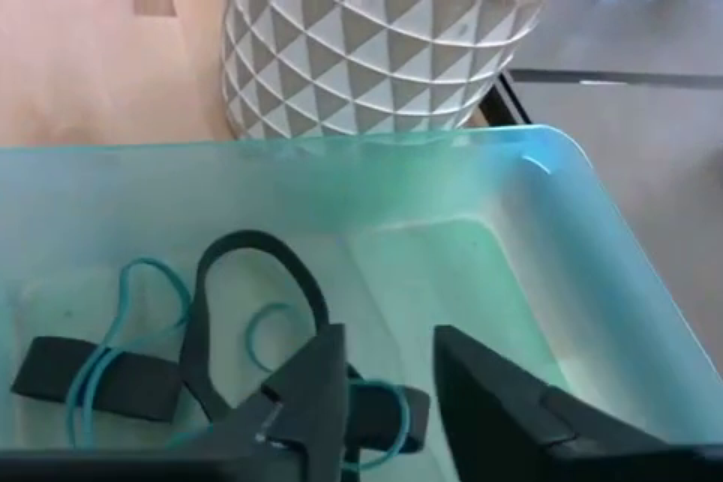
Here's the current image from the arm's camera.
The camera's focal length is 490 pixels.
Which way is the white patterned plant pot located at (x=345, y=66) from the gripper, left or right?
The lateral correction needed for the white patterned plant pot is to the left.
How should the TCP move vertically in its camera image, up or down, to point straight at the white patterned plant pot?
Seen from the hand camera, aiming at the white patterned plant pot calls for a shift up.
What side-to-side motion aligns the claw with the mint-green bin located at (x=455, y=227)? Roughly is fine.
The left-right offset of the mint-green bin with respect to the end effector is 46 mm right.
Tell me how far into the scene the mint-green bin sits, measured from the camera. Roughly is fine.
The estimated depth of the mint-green bin from the camera is 275 mm.
